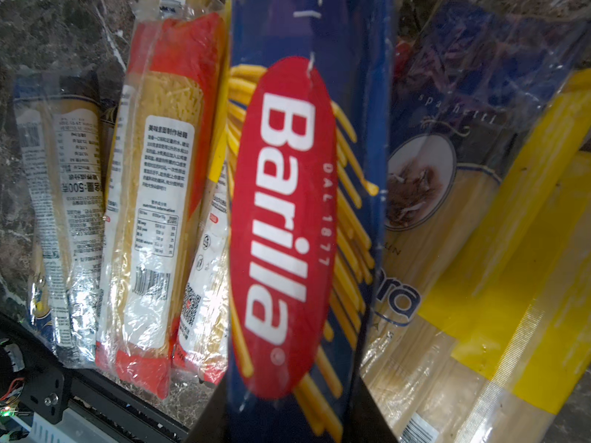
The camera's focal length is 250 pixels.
<question>what's the real distance the Barilla box @ (282,229) to the point at (180,332)</question>
<answer>approx. 7.0 inches</answer>
<question>What's the depth to the Barilla box @ (282,229)?</question>
<answer>approx. 2.1 inches</answer>
<question>How far away does the point at (99,115) sit from the point where this was shot?</question>
<answer>approx. 9.4 inches</answer>
